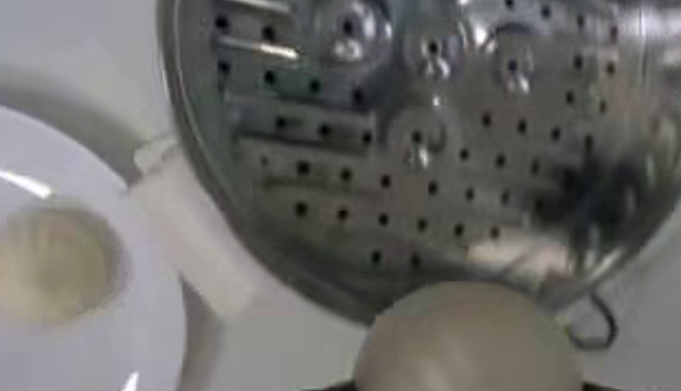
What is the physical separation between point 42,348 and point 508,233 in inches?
13.34

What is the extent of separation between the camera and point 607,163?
415mm

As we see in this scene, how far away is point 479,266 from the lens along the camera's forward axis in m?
0.436

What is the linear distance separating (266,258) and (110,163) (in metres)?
0.229

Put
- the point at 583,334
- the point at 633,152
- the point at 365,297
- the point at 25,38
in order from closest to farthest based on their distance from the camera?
the point at 365,297 < the point at 633,152 < the point at 25,38 < the point at 583,334

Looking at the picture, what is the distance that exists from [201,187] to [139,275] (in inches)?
8.12

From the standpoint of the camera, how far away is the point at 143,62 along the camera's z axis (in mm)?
530

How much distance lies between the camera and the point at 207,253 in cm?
36.5

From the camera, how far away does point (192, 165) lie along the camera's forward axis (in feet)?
1.127

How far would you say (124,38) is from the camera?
1.723ft

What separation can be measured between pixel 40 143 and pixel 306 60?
204 millimetres

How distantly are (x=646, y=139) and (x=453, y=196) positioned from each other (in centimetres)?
11.6

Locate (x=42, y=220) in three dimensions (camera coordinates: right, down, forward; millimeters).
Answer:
(-198, 18, 520)

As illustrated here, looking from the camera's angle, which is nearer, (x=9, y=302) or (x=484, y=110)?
(x=484, y=110)

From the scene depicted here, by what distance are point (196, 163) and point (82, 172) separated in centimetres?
19.9

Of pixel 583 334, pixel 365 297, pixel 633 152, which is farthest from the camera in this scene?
pixel 583 334

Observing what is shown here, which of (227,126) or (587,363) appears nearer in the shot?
(227,126)

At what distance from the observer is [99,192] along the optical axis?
51.7 centimetres

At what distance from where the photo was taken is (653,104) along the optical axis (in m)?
0.404

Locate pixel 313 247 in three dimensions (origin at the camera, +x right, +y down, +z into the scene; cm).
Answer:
(-1.4, 2.9, 40.4)

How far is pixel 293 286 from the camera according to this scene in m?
0.354

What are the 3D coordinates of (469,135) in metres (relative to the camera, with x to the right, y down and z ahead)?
(0.076, -0.035, 0.423)
